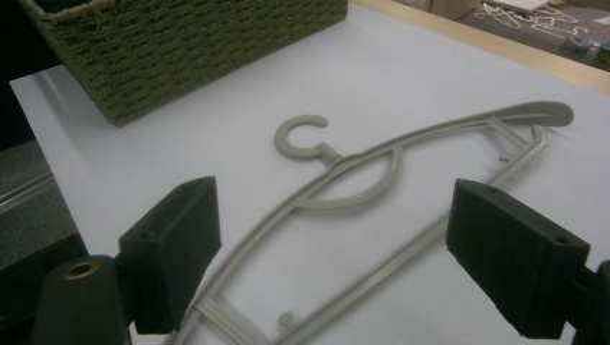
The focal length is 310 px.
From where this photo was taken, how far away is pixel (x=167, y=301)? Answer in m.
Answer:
Looks like 0.068 metres.
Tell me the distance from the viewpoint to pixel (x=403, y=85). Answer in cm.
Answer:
Around 37.4 centimetres.
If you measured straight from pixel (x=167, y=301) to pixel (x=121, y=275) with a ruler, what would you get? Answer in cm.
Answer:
Approximately 1.1 centimetres.
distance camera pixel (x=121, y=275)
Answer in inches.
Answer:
Maybe 2.6 inches.
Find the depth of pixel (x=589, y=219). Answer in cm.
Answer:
24.6 centimetres from the camera.
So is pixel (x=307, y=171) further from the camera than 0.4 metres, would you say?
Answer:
Nope
